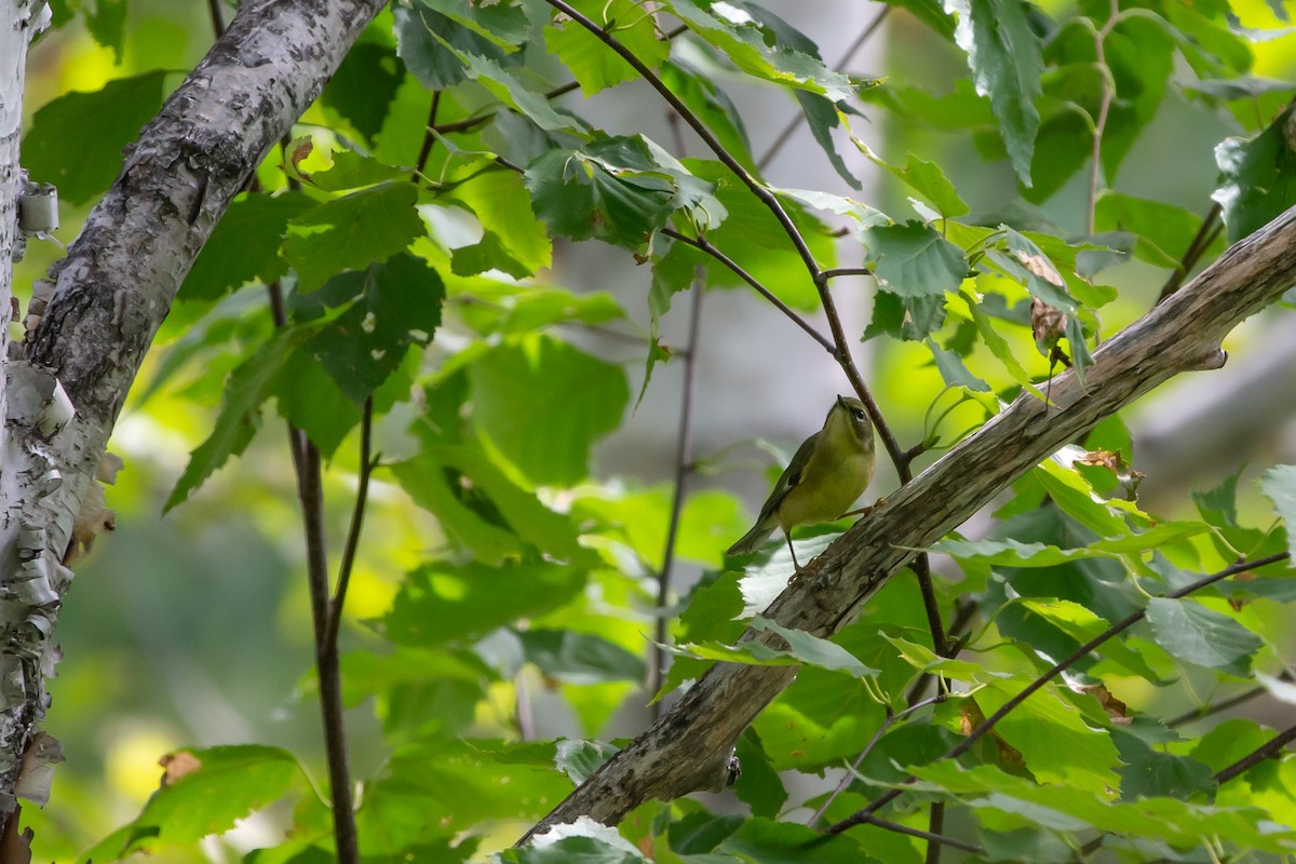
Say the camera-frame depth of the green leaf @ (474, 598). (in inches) Looks like 43.4 in.
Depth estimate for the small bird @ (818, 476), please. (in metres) About 1.101 m.
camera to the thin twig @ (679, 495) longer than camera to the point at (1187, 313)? yes
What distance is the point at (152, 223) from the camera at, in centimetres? Its depth is about 75.8 cm.
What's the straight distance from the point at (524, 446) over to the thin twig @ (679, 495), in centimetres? Around 13.4 cm, point to point.
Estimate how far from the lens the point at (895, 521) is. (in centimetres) About 81.5 cm.
